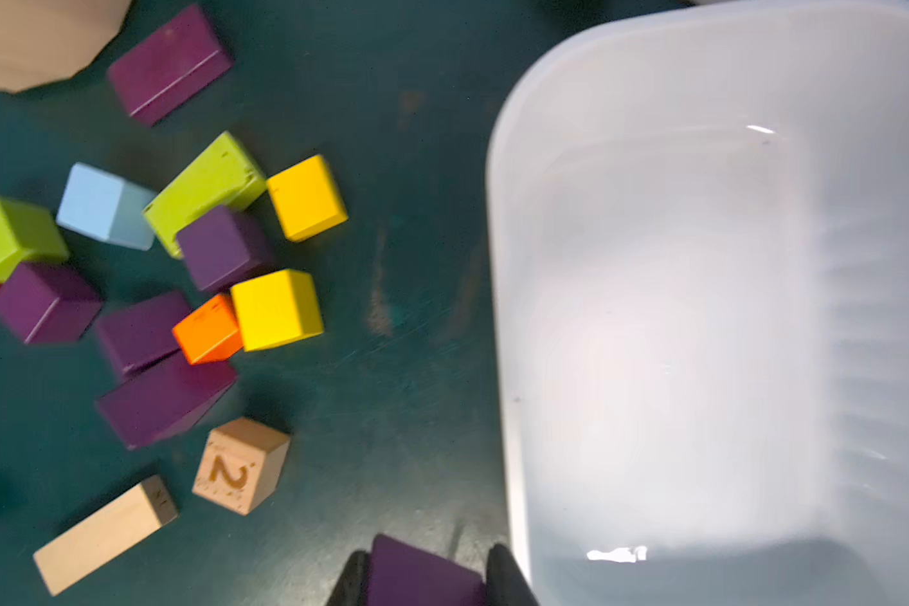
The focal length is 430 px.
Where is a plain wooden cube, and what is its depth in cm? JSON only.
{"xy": [245, 448], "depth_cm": 20.4}
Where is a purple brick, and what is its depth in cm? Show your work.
Pixel: (180, 57)
Edge pixels: (121, 101), (213, 34)
Size in the image = √((213 − 121)² + (101 − 34)²) = 114 px
Real size ≈ 6.0 cm
Depth = focal length × real size / size in the image = 430 × 6.0 / 114 = 22.6 cm
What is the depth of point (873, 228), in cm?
18.0
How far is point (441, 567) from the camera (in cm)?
8.8
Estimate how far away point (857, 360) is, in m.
0.191
